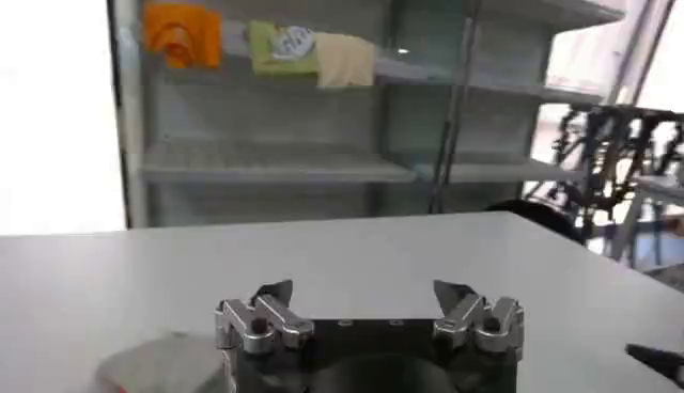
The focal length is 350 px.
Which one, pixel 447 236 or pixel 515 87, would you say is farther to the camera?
pixel 515 87

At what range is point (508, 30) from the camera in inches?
67.50

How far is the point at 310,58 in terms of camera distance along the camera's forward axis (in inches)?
40.38

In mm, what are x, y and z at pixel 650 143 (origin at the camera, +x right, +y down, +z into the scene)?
(1759, -329, 2002)

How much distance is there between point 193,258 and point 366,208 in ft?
4.17

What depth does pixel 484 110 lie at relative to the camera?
1808 millimetres

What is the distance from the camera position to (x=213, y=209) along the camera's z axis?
143.0 cm

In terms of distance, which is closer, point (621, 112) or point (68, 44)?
point (68, 44)

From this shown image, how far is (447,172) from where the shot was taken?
48.35 inches

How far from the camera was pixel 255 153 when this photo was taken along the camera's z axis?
1265 mm

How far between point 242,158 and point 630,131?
2038 mm

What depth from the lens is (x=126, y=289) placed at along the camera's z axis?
0.37 meters

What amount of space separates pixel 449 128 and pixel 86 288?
3.536 ft

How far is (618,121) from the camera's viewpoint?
1.80m

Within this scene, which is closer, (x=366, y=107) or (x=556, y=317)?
(x=556, y=317)

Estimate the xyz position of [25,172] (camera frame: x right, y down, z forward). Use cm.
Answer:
(-124.3, -11.2, 136.7)

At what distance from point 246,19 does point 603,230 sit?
7.416ft
